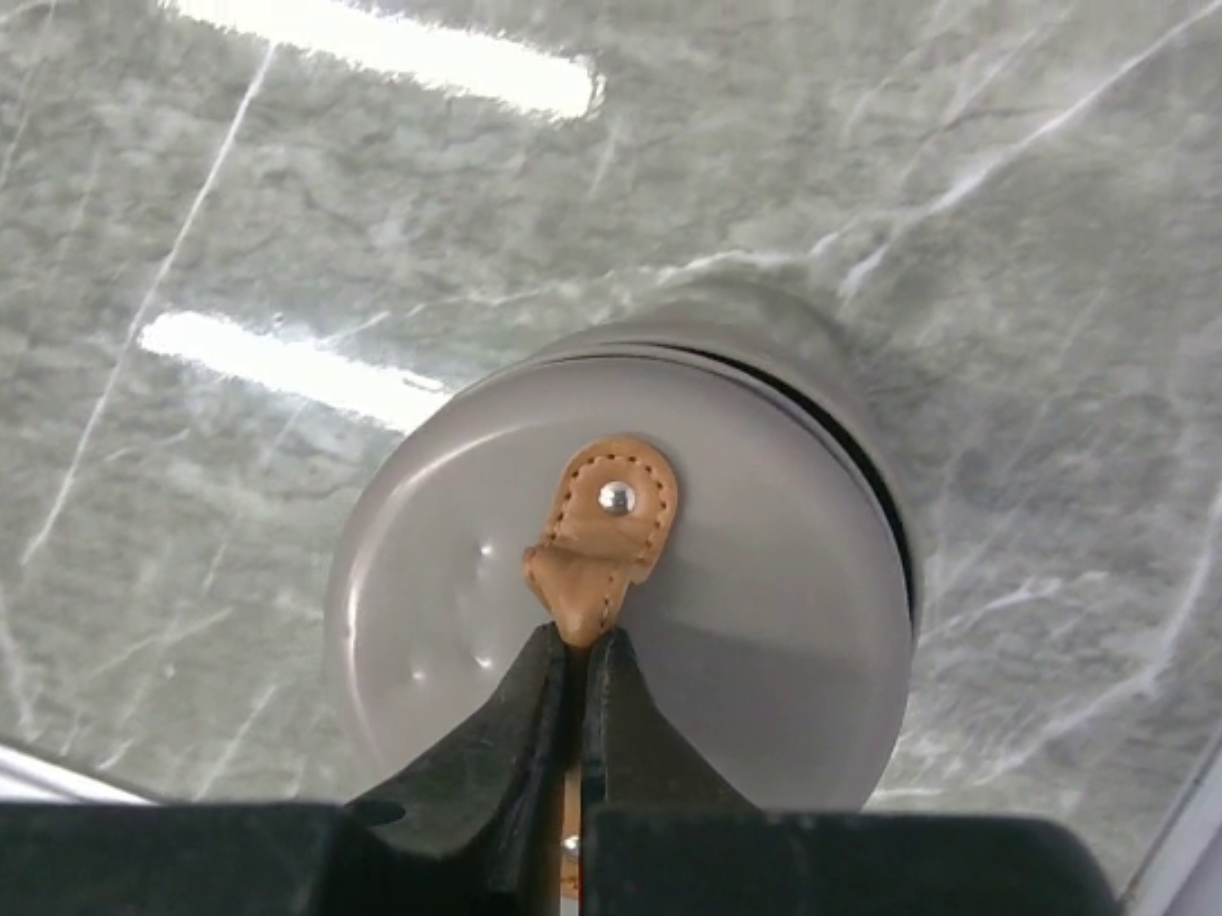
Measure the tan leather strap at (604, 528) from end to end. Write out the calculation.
Real size: about 3.2 cm
Endpoints: (556, 627), (647, 444)
Apparent size = sqrt((647 - 556)^2 + (627 - 444)^2) = 204 px
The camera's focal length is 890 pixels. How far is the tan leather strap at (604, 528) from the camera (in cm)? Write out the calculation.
Distance = focal length * real size / apparent size = 890 * 3.2 / 204 = 14.0 cm
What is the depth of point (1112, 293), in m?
0.285
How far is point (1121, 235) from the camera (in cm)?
28.0
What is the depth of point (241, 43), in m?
0.314
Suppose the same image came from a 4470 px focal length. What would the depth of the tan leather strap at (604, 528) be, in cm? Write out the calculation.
Distance = focal length * real size / apparent size = 4470 * 3.2 / 204 = 70.1 cm
